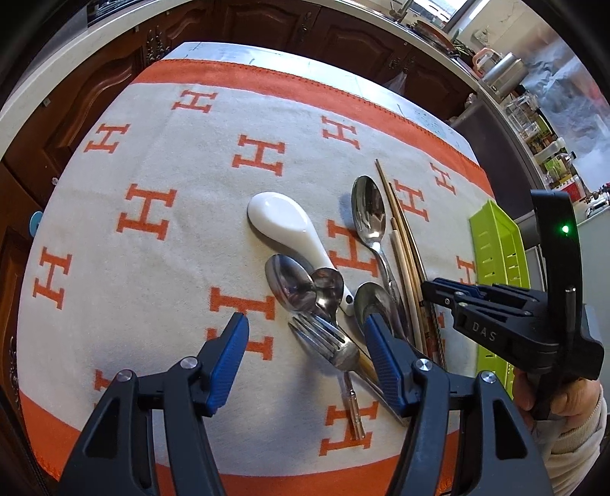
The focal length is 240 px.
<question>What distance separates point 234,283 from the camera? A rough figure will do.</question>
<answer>16 centimeters.</answer>
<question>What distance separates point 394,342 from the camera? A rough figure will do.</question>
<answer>9 centimeters.</answer>
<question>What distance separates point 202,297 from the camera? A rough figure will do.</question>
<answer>15 centimeters.</answer>
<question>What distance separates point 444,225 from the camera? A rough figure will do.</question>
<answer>26 centimeters.</answer>
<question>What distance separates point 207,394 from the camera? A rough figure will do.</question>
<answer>7 centimeters.</answer>
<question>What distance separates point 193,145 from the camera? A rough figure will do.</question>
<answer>18 centimeters.</answer>
